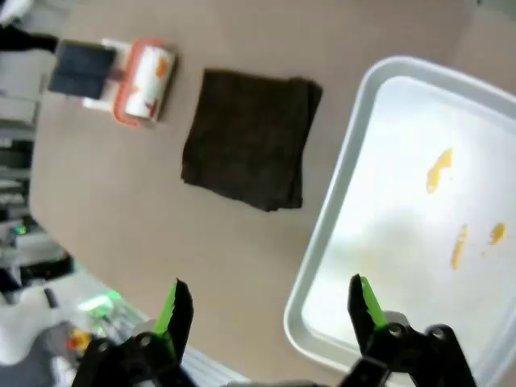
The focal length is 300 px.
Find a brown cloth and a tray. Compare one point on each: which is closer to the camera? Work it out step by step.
Brown cloth: at (243, 153), depth ≈ 35.3 cm
Tray: at (420, 197), depth ≈ 28.4 cm
Comparison: 28.4 < 35.3
Closer: tray
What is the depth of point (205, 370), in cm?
60.2
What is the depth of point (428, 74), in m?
0.259
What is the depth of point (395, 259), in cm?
29.8
